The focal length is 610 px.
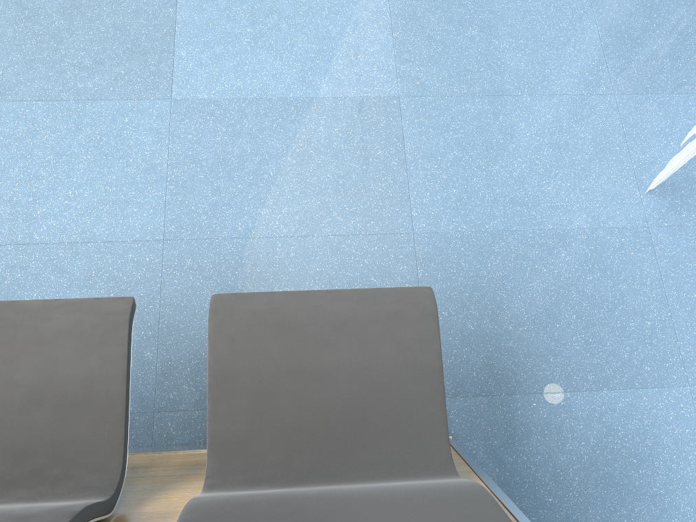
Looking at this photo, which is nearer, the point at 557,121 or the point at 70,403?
the point at 70,403

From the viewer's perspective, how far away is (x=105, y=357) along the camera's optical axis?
1249mm

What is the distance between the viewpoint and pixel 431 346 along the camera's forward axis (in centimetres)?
130

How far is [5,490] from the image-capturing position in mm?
1148

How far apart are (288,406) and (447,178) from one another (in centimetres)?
97

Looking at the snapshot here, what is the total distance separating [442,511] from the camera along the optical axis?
0.92m

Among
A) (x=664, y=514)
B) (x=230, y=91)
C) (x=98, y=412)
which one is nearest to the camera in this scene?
(x=98, y=412)

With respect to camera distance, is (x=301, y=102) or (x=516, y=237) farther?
(x=301, y=102)

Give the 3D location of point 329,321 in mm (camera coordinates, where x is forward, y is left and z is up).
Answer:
(1300, 39, -130)

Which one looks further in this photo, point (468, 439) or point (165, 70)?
point (165, 70)

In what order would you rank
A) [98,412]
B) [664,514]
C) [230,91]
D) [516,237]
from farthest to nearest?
[230,91] → [516,237] → [664,514] → [98,412]

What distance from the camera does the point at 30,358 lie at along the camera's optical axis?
124 centimetres

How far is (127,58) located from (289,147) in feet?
2.06

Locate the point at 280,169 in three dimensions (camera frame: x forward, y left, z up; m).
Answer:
(1.89, 0.21, 0.28)

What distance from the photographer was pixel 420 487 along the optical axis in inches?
40.4

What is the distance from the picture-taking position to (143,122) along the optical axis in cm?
192

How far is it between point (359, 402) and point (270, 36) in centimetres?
136

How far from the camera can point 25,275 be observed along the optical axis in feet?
5.64

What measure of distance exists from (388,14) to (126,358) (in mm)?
1507

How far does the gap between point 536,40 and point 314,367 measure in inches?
59.2

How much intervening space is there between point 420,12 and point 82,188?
128 cm

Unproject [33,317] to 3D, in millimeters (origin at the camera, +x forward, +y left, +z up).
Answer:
(1269, 654, -117)

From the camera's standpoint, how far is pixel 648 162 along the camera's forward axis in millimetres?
1983
